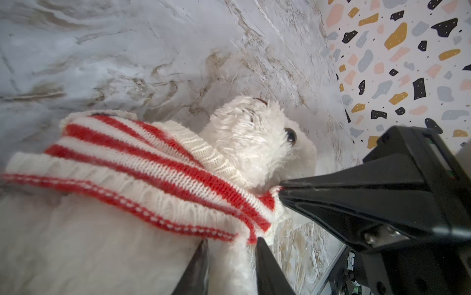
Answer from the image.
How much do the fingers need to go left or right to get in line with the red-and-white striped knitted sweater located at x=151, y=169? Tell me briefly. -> Looks like 4.2 centimeters to the left.
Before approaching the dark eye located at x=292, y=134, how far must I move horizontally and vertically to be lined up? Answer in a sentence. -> 5.1 centimeters to the right and 4.0 centimeters up should do it.
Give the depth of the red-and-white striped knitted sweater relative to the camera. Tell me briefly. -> Estimated at 8.7 centimeters.
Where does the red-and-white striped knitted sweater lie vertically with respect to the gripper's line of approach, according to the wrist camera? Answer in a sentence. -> Nudge it 4.2 centimeters up.
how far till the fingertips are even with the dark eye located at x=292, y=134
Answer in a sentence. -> It's 6.9 centimeters.
